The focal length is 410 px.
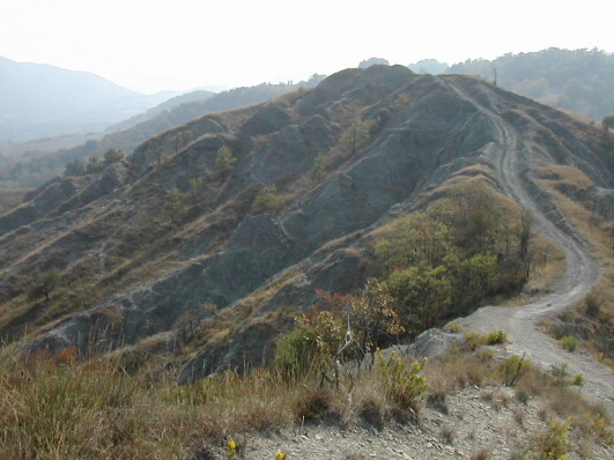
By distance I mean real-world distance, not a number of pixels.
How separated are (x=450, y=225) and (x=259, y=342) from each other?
20244 millimetres

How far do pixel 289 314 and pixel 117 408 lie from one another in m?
32.5

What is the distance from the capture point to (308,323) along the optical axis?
28.6ft

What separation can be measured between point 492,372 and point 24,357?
9.21 meters

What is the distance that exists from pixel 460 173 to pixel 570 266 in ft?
77.7

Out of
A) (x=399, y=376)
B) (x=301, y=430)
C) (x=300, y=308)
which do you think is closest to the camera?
(x=301, y=430)

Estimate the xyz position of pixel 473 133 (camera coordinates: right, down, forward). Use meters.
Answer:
(28.44, -16.51, 70.90)

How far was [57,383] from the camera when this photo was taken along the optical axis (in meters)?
4.56

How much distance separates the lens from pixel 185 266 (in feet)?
202

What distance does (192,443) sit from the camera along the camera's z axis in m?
4.34

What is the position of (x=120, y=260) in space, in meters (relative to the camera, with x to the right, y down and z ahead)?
(-30.77, 5.05, 68.46)

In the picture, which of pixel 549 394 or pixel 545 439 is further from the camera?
pixel 549 394

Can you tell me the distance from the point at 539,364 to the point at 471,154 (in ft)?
177

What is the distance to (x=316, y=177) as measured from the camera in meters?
78.7

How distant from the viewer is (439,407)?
22.5 feet

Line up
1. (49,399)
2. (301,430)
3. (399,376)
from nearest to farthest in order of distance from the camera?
(49,399)
(301,430)
(399,376)

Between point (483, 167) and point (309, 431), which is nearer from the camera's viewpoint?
point (309, 431)

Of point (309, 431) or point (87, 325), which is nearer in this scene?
point (309, 431)

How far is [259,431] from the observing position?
16.6 ft

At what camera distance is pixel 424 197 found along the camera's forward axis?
1953 inches

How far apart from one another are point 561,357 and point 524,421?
468 inches

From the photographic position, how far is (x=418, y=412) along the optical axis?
630 cm

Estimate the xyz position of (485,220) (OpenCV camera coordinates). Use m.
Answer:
(14.94, -0.83, 34.87)
